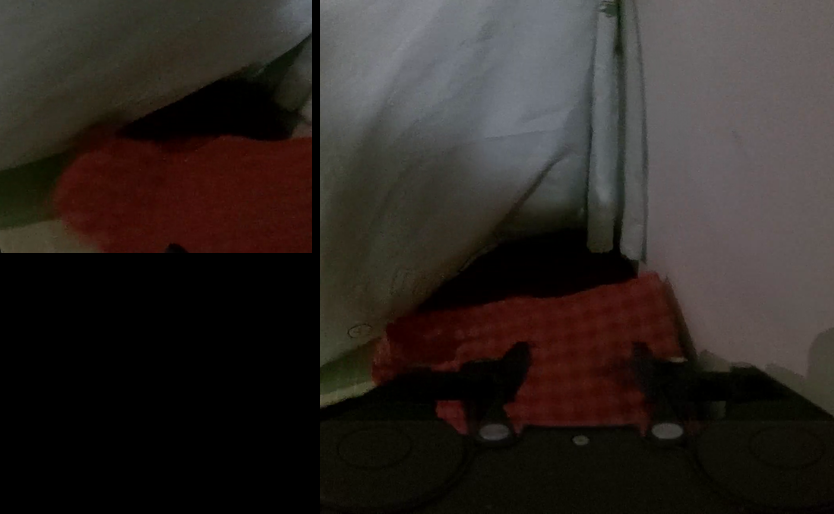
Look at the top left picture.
The camera sees the red cloth seen at (x=218, y=204) at a depth of 23.8 cm.
In this image, the depth of the white garment seen at (x=38, y=2) is roughly 14.0 cm.
The distance between the lens and the spot at pixel (x=227, y=30) is 21.0 cm.
The 3D distance between the red cloth seen at (x=218, y=204) and the white garment seen at (x=38, y=2) comes to 17.9 cm.
The depth of the spot at pixel (x=89, y=164) is 21.4 cm.
The scene depth at the spot at pixel (x=32, y=186) is 27.7 cm.
